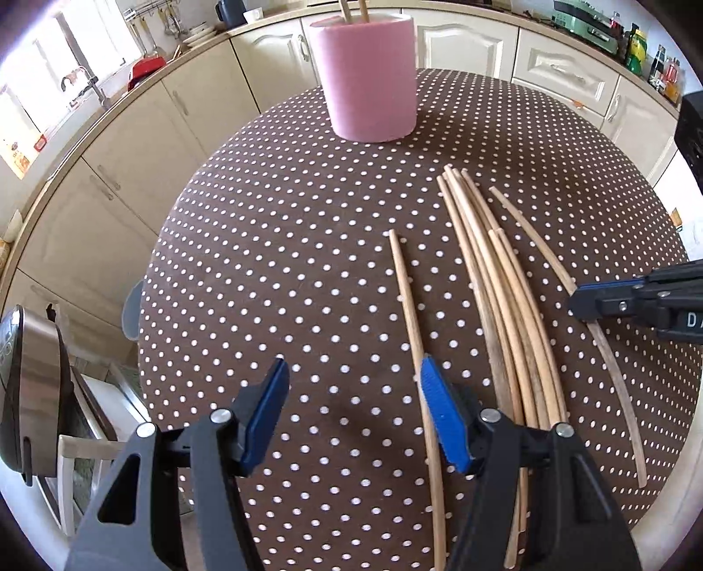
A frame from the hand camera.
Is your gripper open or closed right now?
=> The gripper is open.
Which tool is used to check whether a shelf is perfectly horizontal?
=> A spirit level
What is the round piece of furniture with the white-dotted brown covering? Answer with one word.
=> Table
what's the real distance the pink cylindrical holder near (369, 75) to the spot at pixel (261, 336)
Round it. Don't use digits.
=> Eight inches.
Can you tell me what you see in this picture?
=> In a kitchen with cream cabinets, a gripper with blue-tipped fingers is above a round table with a brown polka-dot cover, where several thin wooden sticks lie near a pink container, and another gripper reaches in from the right.
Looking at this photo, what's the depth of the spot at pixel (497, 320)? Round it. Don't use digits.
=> Five inches.
